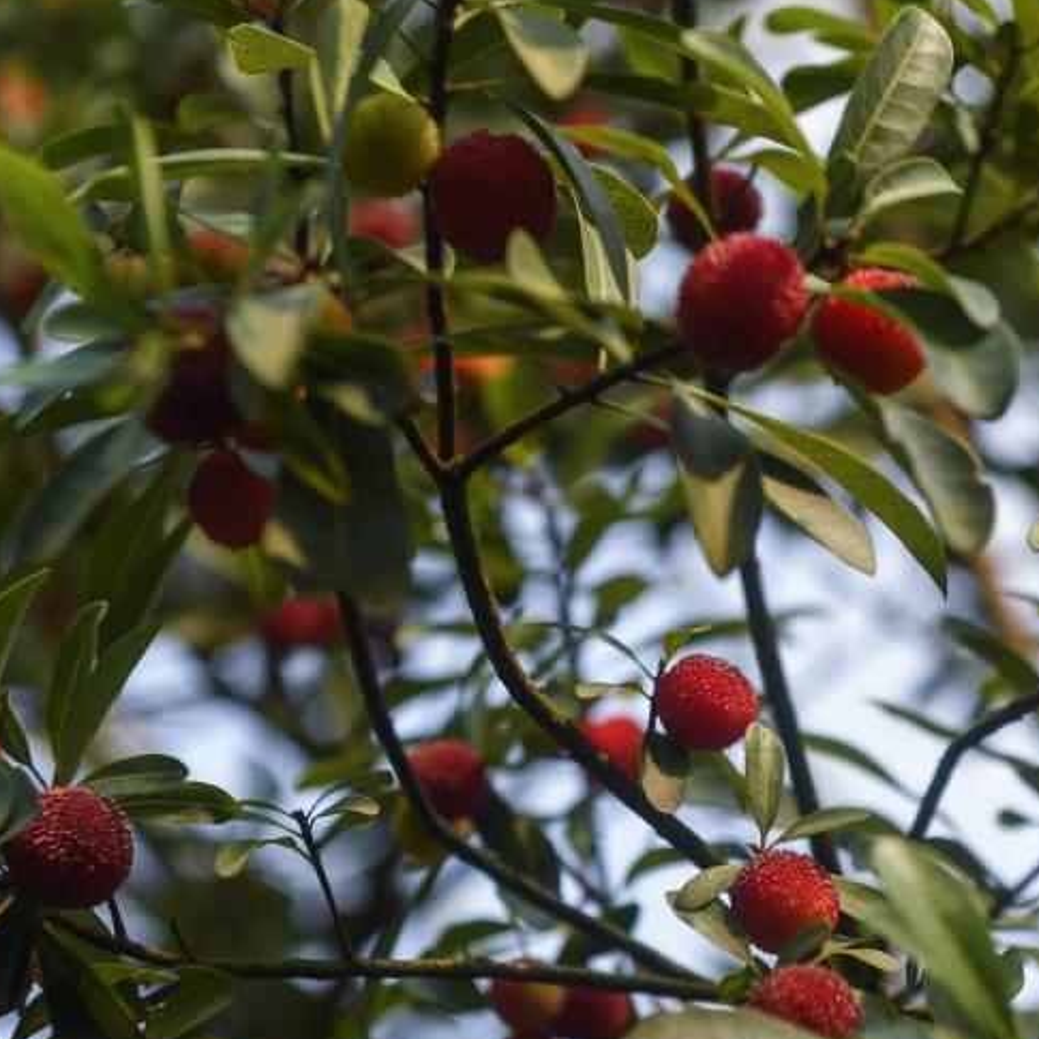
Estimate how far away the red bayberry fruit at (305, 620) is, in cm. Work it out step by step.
Edges: (257, 625), (342, 625)
Real span ≈ 2.8 cm
Apparent span = 342 - 257 = 85 px
Focal length ≈ 4770 px
Distance from the camera = focal length × real span / apparent span = 4770 × 2.8 / 85 = 157.1 cm
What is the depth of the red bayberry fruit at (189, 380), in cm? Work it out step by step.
Edges: (219, 320), (172, 446)
Real span ≈ 2.3 cm
Apparent span = √((219 - 172)² + (446 - 320)²) = 134 px
Distance from the camera = focal length × real span / apparent span = 4770 × 2.3 / 134 = 81.9 cm
